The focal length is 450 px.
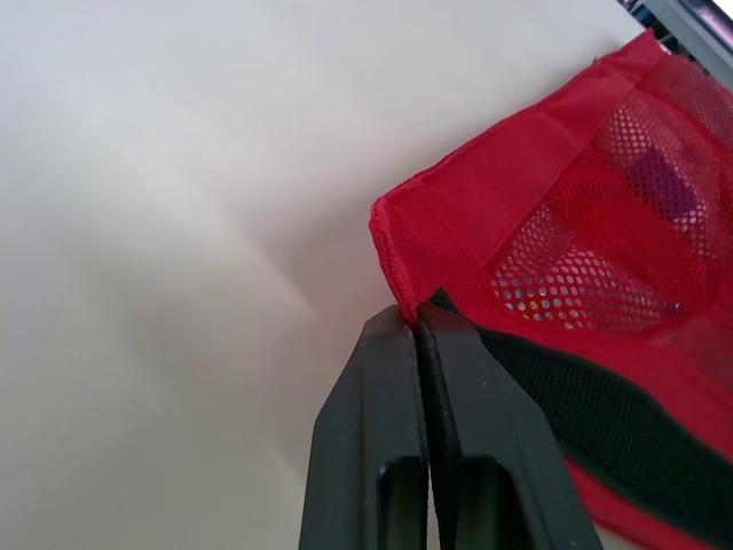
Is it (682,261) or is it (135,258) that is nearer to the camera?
(135,258)

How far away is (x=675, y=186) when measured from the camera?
218 mm

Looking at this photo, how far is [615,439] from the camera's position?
10.6 cm

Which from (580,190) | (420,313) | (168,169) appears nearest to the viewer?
(420,313)

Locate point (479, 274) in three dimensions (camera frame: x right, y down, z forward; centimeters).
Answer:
(3.1, 0.0, 12.7)

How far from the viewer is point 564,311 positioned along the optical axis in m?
0.141

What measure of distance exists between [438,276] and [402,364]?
49mm

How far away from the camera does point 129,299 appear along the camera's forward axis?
10.3cm

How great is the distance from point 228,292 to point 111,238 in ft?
0.099

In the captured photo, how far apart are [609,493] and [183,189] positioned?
0.134 metres

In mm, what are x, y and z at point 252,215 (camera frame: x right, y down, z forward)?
(-33, -17, 128)

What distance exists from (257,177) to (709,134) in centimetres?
28.3

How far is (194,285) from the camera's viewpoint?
0.111m

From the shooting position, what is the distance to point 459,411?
0.062m

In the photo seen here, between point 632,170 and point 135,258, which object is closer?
point 135,258

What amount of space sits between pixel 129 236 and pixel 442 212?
82 millimetres

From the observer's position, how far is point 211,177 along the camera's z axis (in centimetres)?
12.9

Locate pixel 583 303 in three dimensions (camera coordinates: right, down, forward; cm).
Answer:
(7.1, 0.9, 14.9)

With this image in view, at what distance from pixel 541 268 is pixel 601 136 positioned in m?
0.107

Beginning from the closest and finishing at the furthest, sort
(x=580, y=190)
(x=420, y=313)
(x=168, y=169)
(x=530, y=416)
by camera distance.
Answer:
(x=530, y=416) < (x=420, y=313) < (x=168, y=169) < (x=580, y=190)

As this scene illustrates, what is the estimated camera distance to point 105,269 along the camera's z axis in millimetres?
104

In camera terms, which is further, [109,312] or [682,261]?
[682,261]

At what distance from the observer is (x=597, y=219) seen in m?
0.188
